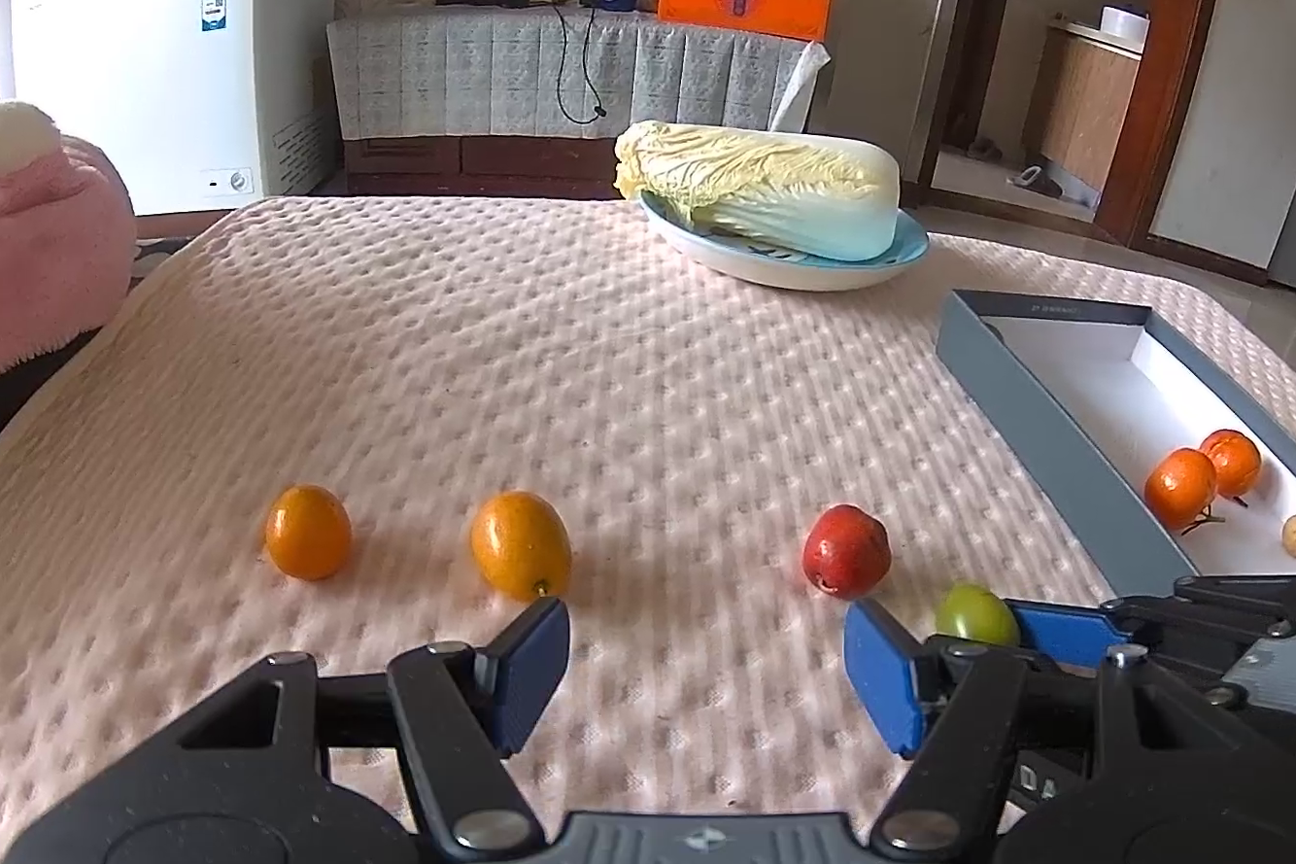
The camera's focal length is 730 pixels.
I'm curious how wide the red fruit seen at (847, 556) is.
3.1 centimeters
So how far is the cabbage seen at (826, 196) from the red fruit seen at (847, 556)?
28.8 centimeters
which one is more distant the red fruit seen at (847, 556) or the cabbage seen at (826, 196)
the cabbage
